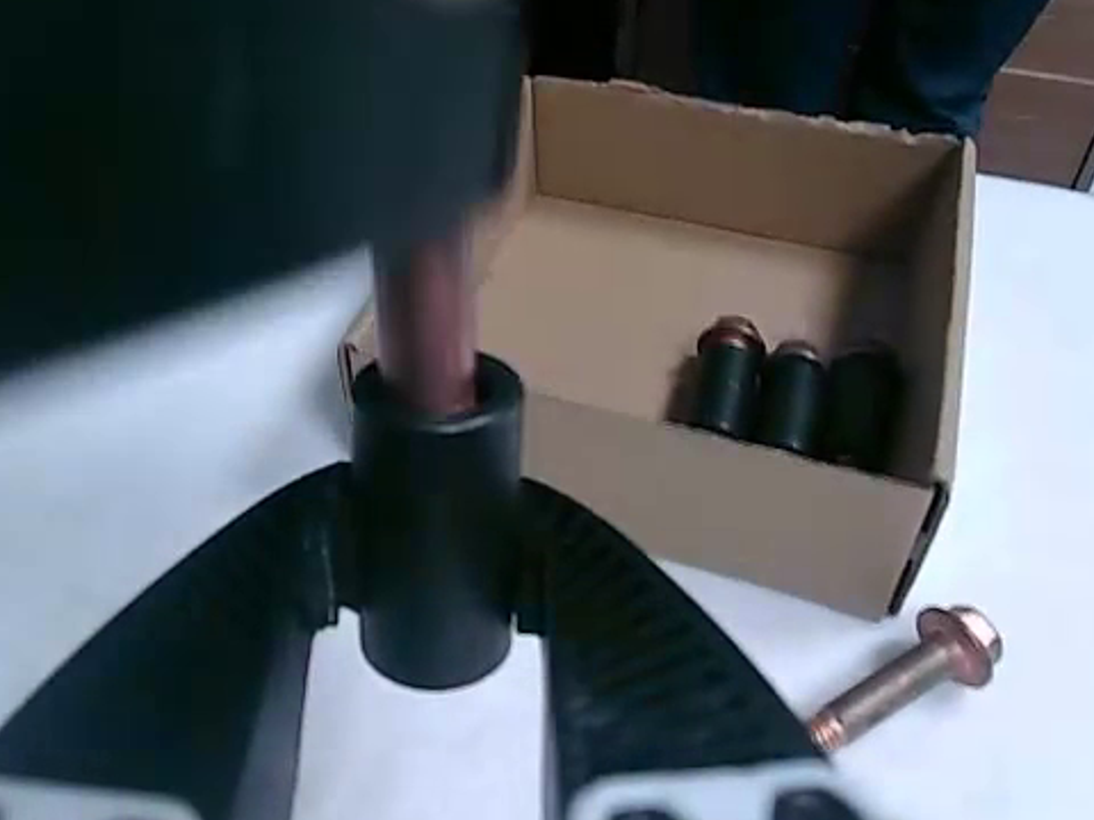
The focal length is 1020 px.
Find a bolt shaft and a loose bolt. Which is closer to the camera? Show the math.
Bolt shaft: at (427, 317), depth ≈ 11.0 cm
Loose bolt: at (905, 677), depth ≈ 24.2 cm
Compare the depths: 11.0 < 24.2
Answer: bolt shaft
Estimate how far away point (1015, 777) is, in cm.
23.3
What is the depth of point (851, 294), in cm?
35.2
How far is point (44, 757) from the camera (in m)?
0.080
